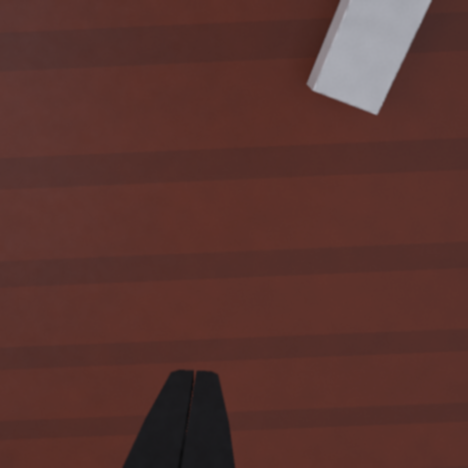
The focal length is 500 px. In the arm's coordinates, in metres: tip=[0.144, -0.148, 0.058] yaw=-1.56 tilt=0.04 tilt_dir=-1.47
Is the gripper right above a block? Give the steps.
Block: pixel (366, 50)
Spot straight below the gripper: (211, 213)
Gap right in the image ≈ 0.055 m
Gap up in the image ≈ 0.071 m
Image right, in the arm's axes = (cos(yaw), sin(yaw)) = (cos(-1.56), sin(-1.56)) = (0.011, -1.000)
Image up, in the arm's axes = (-sin(yaw), cos(yaw)) = (1.000, 0.011)
Move = gap right × image right + gap up × image up = 0.055 × (0.011, -1.000) + 0.071 × (1.000, 0.011) = (0.072, -0.054) m
New position = tip + move = (0.144, -0.148) + (0.072, -0.054) = (0.216, -0.202) m
Length of the move = √(0.072² + (-0.054)²) = 0.090 m
Lined up (within 0.02 m)? 0.090 ≥ 0.02, so no
